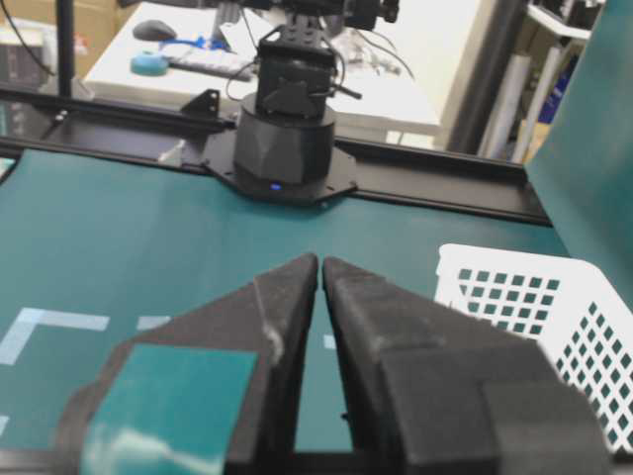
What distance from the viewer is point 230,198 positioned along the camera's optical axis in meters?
0.776

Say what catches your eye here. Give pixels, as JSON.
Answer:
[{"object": "basket", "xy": [534, 297]}]

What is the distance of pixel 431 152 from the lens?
972 millimetres

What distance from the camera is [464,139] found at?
3.320 m

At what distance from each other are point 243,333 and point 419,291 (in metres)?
0.037

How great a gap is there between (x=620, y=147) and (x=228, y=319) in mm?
729

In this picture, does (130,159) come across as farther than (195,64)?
No

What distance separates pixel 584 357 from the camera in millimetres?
521

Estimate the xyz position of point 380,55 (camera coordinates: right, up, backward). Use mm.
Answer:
(179, 504, -1698)

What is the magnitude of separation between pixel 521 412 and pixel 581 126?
0.837 metres

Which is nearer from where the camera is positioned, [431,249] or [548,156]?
[431,249]

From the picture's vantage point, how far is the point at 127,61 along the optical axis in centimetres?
130.5

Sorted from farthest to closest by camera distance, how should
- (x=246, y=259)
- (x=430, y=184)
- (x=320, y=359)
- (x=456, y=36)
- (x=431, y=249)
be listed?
(x=456, y=36) > (x=430, y=184) > (x=431, y=249) > (x=246, y=259) > (x=320, y=359)

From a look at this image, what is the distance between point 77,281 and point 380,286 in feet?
1.715

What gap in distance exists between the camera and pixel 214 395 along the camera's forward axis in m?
0.082

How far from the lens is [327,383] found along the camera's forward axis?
1.762 feet

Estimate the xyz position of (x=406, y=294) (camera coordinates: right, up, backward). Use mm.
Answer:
(17, -9, -119)

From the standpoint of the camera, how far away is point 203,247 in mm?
677
